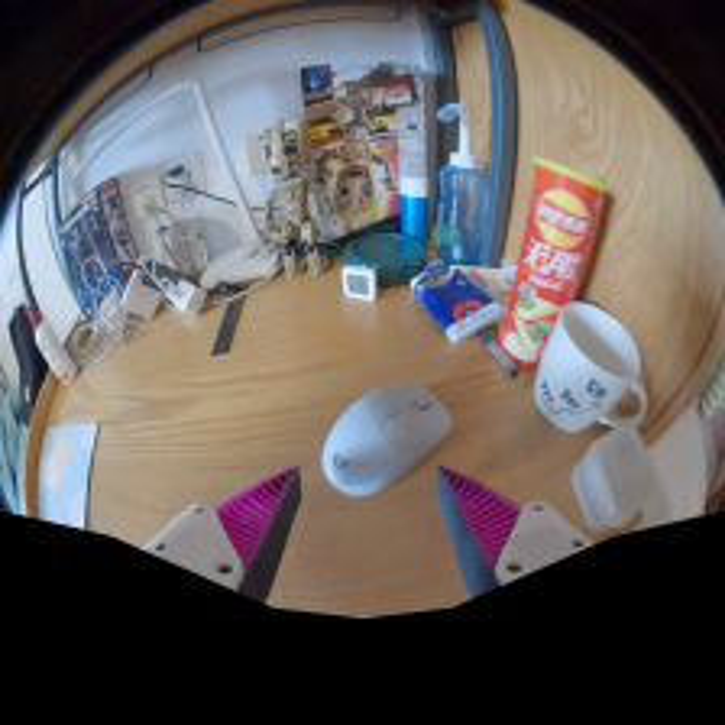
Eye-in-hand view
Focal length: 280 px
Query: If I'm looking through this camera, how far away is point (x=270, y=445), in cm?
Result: 23.2
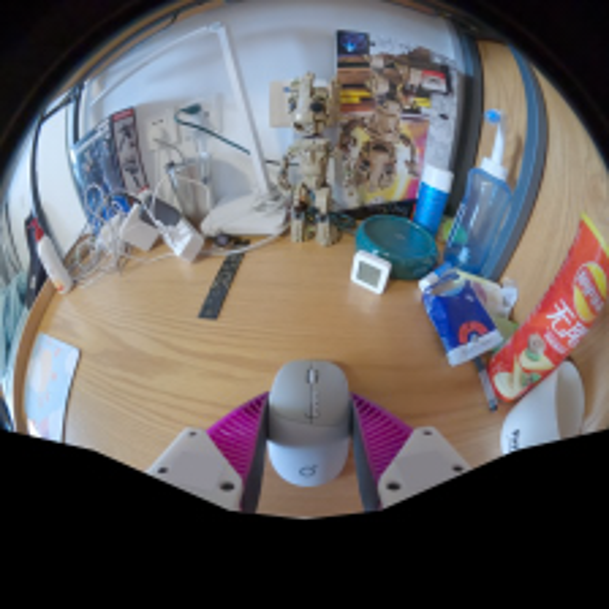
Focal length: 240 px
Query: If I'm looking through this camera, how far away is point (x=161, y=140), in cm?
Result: 31.9
